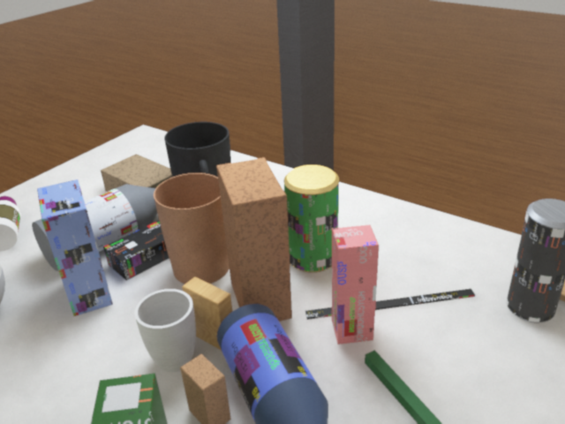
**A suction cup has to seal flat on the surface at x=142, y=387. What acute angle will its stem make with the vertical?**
0 degrees

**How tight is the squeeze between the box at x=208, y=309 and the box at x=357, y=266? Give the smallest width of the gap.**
107 mm

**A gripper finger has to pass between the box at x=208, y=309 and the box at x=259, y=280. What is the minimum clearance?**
20 mm

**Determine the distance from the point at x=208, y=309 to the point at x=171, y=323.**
50 mm

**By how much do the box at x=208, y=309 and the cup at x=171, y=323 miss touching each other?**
8 mm

